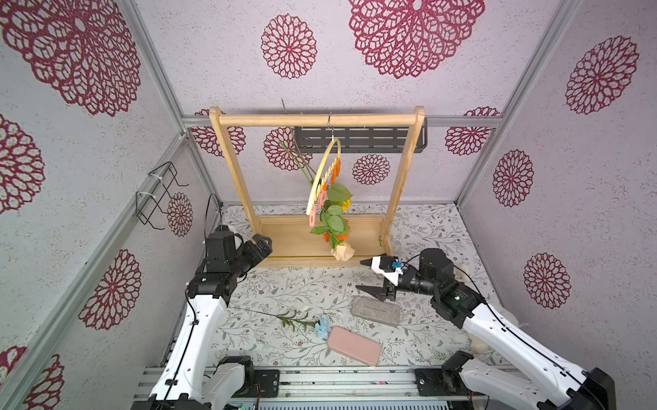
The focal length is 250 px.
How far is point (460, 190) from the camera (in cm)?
122.4
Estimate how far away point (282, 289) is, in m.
0.956
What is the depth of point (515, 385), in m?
0.524
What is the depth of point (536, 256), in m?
0.833
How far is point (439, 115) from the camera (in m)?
0.950
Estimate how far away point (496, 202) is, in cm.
102.0
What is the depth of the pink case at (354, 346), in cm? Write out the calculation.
Edge pixels: (327, 336), (381, 356)
Physical size ~ 17.8 cm
Size in pixels = sqrt((381 - 327)**2 + (356 - 336)**2) = 58 px
Depth = focal length * physical size / size in pixels = 250 * 17.8 / 58 = 76.7 cm
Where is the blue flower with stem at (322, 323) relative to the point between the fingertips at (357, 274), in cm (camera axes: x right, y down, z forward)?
-9.8, 18.3, 14.2
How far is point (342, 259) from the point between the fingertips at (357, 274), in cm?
14.7
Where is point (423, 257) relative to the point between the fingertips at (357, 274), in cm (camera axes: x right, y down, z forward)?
13.1, -6.0, -11.8
